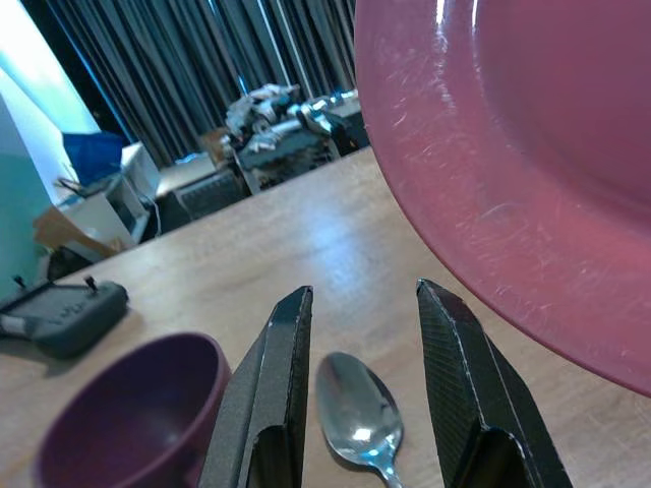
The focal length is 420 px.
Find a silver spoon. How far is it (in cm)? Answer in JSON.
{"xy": [356, 417], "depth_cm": 21.1}
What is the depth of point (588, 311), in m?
0.10
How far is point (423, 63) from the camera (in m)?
0.14
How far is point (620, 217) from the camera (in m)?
0.11
